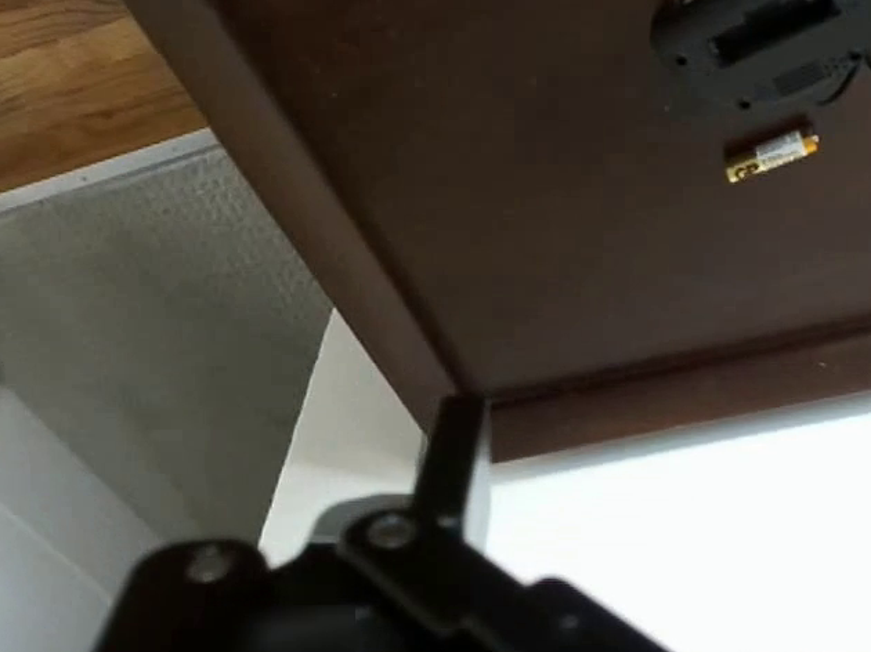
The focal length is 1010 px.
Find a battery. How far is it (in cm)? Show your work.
Pixel: (783, 151)
Edges: (725, 170), (816, 137)
Apparent size = sqrt((816 - 725)^2 + (170 - 137)^2) = 97 px
Real size ≈ 5.0 cm
Depth = focal length * real size / apparent size = 1010 * 5.0 / 97 = 52.1 cm
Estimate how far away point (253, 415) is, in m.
1.76
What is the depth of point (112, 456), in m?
1.86
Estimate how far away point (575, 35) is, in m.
0.50
